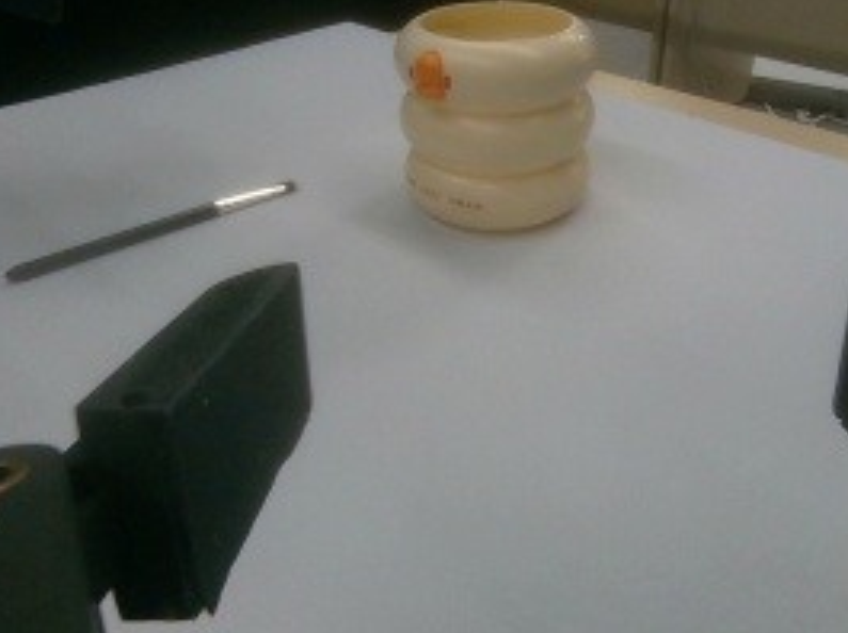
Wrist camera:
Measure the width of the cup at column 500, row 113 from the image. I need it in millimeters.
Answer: around 95 mm
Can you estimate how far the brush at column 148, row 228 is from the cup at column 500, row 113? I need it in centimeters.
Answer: around 20.0 cm
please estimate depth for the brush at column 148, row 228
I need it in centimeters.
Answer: around 37.0 cm
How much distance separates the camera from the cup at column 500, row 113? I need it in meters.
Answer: around 0.328 m
